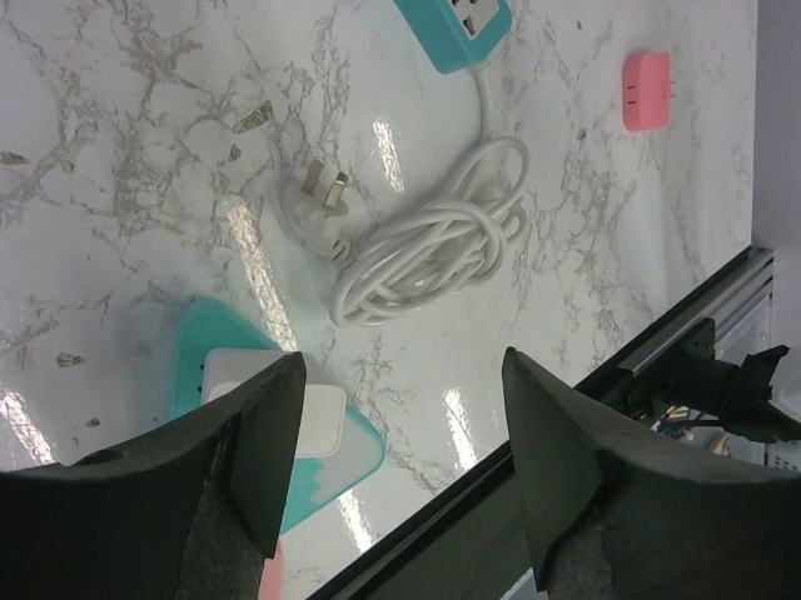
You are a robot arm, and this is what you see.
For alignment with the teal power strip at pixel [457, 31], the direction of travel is right.
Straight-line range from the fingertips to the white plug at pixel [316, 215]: 5.2 inches.
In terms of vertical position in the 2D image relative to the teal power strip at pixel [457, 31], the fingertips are further down.
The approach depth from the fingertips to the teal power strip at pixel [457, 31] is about 8.8 inches.
